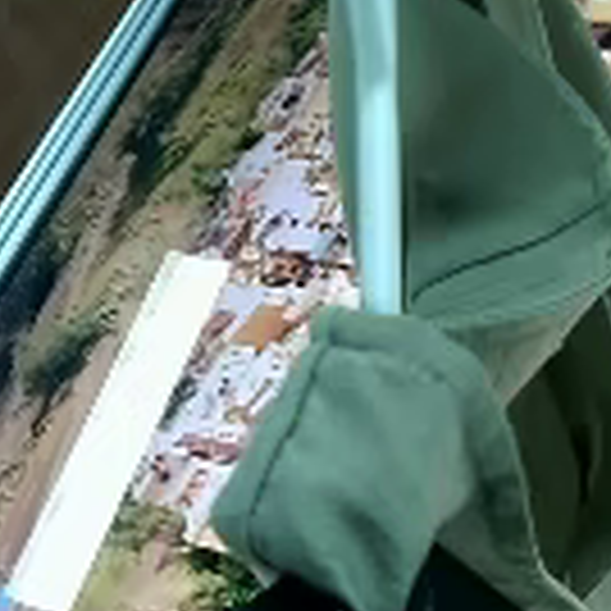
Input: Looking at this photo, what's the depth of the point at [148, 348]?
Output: about 90.6 cm
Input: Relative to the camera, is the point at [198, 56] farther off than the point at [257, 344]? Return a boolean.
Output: true
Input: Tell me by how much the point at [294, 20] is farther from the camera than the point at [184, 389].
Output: about 24.6 cm
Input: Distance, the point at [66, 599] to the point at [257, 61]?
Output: about 55.9 cm
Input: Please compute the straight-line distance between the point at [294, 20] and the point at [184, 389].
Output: about 43.5 cm
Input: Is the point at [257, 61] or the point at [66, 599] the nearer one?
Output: the point at [66, 599]
